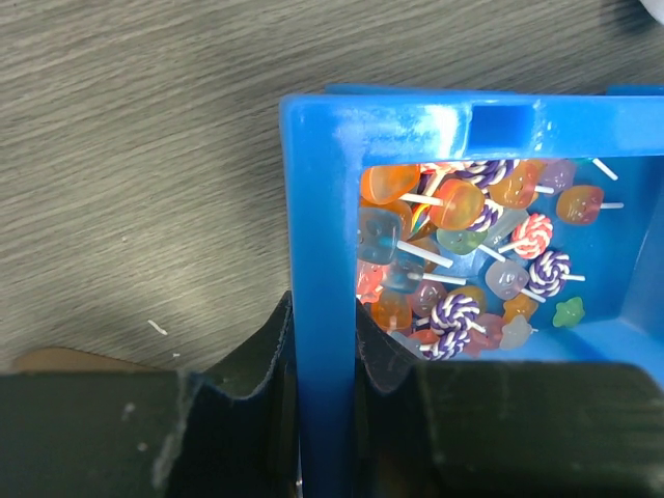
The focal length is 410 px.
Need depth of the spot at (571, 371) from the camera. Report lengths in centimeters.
about 3.4cm
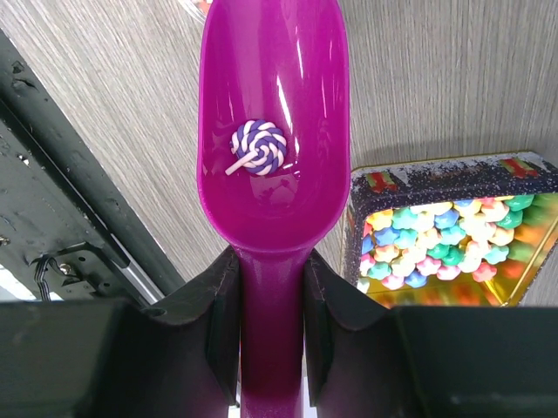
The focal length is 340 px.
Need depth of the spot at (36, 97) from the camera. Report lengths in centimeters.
about 24.7cm
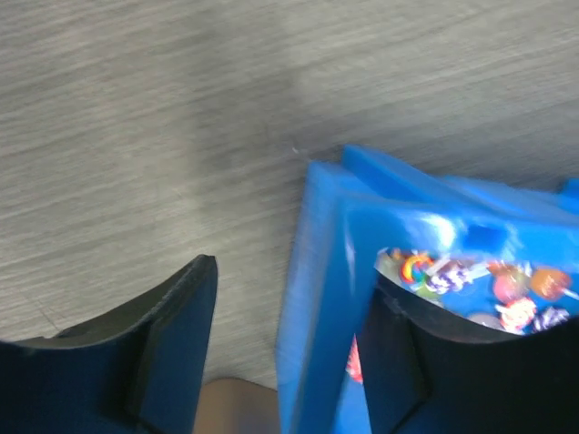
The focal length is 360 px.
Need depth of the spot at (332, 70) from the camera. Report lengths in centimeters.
about 17.4cm
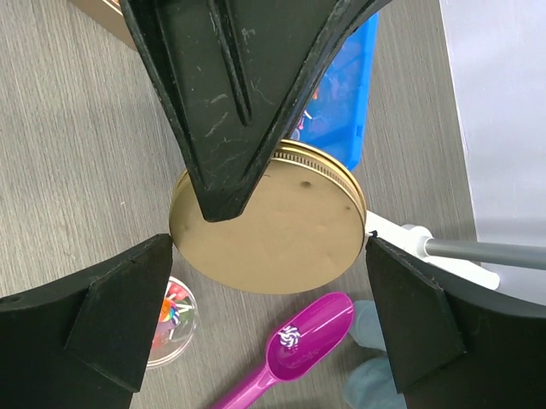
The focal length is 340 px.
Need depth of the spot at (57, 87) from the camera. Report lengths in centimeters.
about 32.6cm
